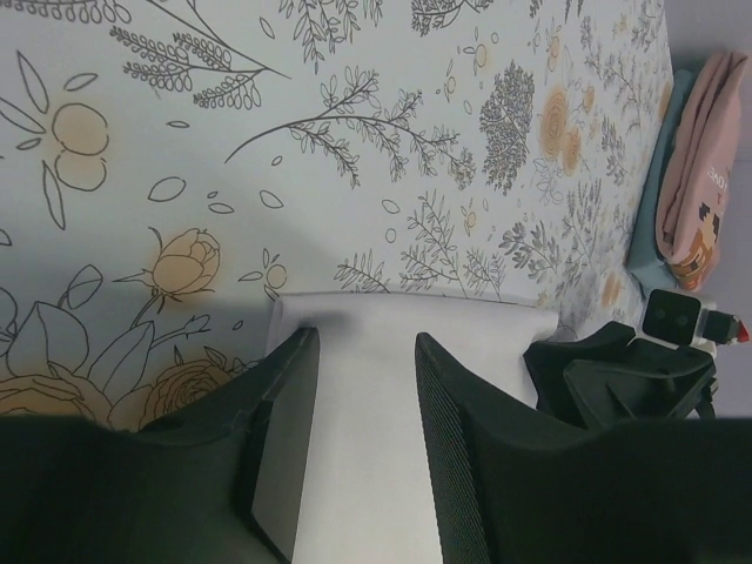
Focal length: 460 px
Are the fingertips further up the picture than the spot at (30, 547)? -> yes
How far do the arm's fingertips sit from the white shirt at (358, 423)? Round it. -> 6 cm
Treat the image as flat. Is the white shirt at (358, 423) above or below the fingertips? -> below
